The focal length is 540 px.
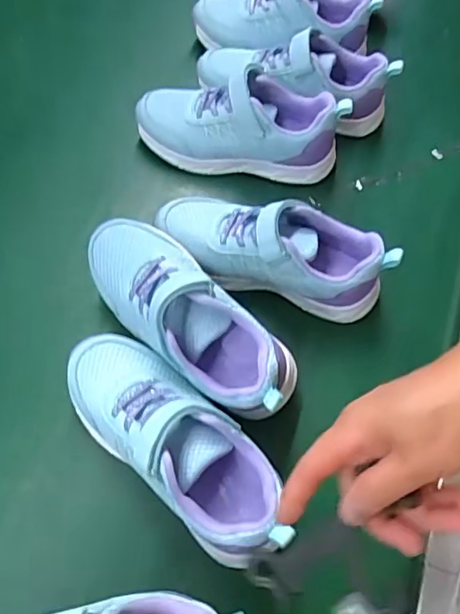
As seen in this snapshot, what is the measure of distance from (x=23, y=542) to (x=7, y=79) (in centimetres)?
97.9

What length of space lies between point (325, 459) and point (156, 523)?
0.220 metres

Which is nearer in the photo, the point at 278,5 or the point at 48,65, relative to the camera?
the point at 278,5

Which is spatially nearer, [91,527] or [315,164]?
[91,527]

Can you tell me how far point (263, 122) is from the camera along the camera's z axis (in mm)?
536

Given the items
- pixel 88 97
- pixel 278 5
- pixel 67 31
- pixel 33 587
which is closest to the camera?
pixel 33 587

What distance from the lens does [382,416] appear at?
28.8 cm

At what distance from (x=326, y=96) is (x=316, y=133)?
0.132ft

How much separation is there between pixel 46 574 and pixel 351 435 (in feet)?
1.016

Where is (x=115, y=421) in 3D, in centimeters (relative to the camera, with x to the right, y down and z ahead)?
(-8.3, 8.3, 39.3)

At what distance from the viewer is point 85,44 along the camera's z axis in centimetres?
120.9

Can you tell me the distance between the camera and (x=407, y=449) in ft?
0.916

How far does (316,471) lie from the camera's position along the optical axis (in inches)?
11.99

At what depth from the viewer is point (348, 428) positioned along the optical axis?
0.974 ft

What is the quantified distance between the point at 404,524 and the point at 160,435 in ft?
0.521

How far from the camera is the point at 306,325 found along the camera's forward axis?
1.648 feet

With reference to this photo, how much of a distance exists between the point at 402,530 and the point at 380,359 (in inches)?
9.10

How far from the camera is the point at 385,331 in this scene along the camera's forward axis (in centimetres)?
51.8

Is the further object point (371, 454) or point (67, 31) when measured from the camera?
point (67, 31)

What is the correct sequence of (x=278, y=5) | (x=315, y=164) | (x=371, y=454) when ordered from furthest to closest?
(x=278, y=5), (x=315, y=164), (x=371, y=454)

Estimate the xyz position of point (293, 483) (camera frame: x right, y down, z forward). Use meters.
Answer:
(0.036, 0.101, 0.312)

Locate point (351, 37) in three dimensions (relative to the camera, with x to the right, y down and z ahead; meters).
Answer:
(0.144, -0.318, 0.649)

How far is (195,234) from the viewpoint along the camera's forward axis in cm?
48.4
